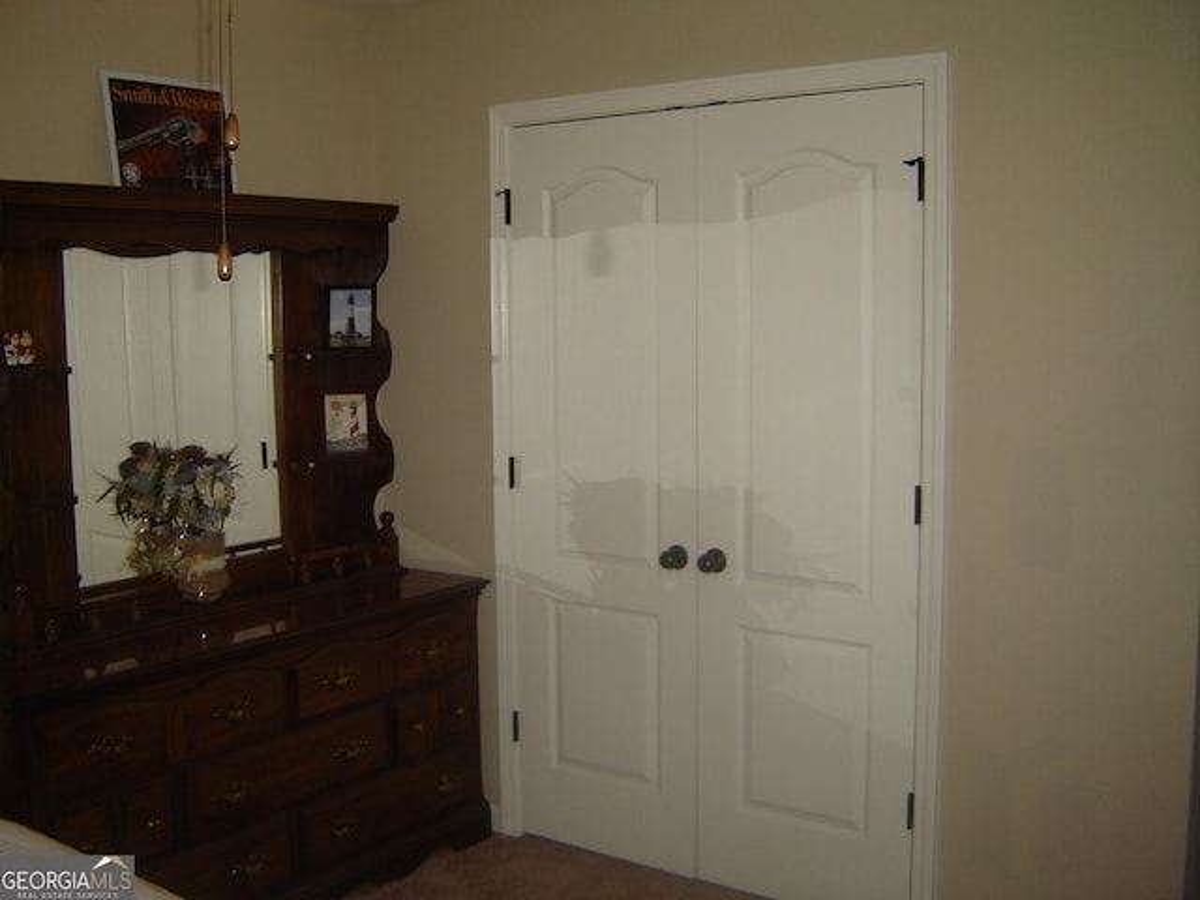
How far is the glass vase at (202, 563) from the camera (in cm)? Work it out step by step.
Edges: (202, 533), (202, 602)
Real size ≈ 17.4 cm
Size in the image = 602 − 533 = 69 px
Focal length ≈ 1120 px
Distance = focal length × real size / size in the image = 1120 × 17.4 / 69 = 282.4 cm
